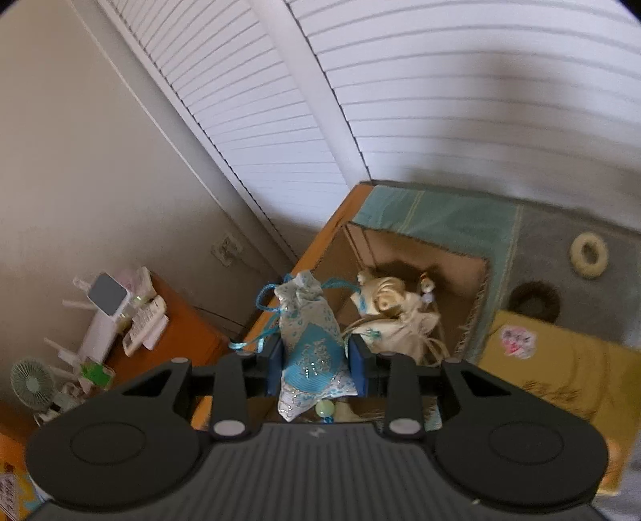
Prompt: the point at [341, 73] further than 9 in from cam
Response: yes

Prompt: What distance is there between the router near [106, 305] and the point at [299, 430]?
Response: 21.7 in

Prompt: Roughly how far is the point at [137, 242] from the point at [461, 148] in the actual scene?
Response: 29.1 in

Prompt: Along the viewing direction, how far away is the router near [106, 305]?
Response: 17.8 in

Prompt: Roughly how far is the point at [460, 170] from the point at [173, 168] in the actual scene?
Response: 26.8 in

